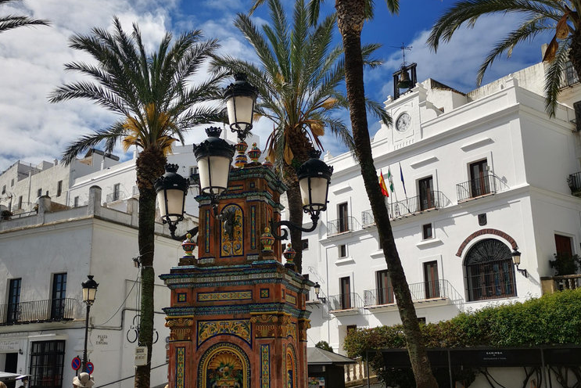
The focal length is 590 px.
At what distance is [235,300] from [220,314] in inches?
9.9

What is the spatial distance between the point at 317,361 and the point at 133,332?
987 cm

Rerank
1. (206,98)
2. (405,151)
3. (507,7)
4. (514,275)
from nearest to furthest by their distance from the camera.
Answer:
(507,7)
(206,98)
(514,275)
(405,151)

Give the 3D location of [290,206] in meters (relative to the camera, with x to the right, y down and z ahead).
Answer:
(0.00, 0.35, 17.16)

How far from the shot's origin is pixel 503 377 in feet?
74.0

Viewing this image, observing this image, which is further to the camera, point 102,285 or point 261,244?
point 102,285

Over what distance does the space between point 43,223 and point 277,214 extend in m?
20.8

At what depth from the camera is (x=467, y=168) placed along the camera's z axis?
2644 cm

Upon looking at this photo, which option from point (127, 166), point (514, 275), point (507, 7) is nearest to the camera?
point (507, 7)

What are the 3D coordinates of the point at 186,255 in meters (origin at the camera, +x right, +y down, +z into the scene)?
(-1.35, 0.80, 7.69)

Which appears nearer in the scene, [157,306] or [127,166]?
[157,306]

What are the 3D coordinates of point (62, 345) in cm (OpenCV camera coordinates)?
(-915, 606, 2376)

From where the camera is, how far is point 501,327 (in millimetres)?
20343

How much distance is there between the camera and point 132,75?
676 inches

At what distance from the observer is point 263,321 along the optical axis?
699 cm

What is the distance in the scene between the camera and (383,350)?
71.3 feet

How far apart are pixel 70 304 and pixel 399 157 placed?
54.7ft

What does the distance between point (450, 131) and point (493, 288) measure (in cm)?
733

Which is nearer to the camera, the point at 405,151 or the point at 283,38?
the point at 283,38

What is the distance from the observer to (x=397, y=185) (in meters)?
29.4

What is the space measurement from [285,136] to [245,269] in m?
10.5

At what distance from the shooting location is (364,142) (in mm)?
12716

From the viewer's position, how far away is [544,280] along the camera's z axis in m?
22.8
